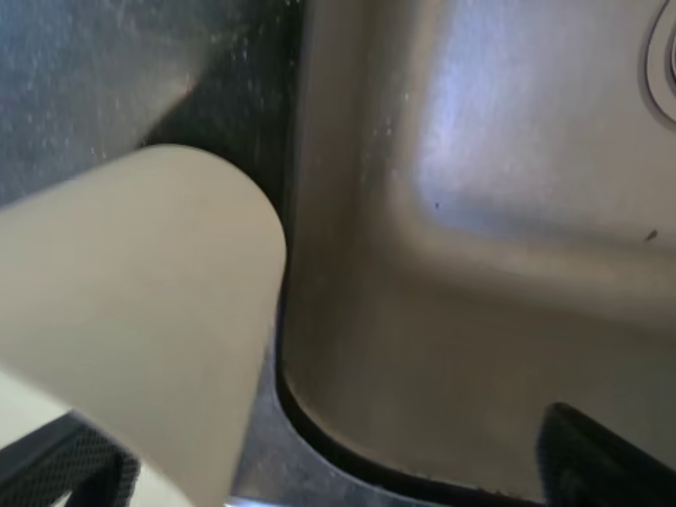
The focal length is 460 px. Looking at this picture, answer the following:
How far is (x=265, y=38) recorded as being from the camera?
0.367 ft

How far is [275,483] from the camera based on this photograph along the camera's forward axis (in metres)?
0.22

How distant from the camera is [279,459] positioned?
8.32 inches

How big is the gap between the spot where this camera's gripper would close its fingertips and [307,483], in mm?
144

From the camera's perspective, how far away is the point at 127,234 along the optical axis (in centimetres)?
8.6

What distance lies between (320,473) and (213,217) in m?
0.16

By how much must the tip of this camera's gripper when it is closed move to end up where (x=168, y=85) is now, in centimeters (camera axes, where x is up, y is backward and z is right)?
(7.9, -2.3, -4.5)

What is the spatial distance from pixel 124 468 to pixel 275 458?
138 millimetres

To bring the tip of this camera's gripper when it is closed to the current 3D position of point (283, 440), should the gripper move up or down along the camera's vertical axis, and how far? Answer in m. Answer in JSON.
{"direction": "down", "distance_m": 0.047}

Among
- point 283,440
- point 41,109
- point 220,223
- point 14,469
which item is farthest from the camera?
point 283,440

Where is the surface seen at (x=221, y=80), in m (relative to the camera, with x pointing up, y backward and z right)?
(0.044, -0.118, -0.030)

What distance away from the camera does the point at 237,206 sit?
0.12 metres

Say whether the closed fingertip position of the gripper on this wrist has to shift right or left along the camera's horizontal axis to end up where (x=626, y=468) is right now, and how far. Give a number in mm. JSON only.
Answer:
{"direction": "right", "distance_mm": 44}

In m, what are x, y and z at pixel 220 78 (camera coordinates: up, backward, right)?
(0.045, -0.118, -0.030)

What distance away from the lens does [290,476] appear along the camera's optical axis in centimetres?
21.8

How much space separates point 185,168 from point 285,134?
0.03 metres

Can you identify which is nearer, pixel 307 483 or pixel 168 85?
pixel 168 85

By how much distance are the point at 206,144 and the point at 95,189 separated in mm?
39

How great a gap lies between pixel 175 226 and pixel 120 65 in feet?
0.18

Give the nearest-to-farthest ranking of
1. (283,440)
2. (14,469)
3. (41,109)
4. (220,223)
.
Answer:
(14,469) < (220,223) < (41,109) < (283,440)

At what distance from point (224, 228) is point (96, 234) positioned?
29 millimetres

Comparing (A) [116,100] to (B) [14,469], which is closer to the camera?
(B) [14,469]

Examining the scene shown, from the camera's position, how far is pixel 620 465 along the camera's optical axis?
0.236ft

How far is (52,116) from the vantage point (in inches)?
5.01

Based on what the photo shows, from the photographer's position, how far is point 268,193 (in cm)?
13.5

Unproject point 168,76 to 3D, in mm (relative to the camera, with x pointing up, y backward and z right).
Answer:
(46, -119, -44)
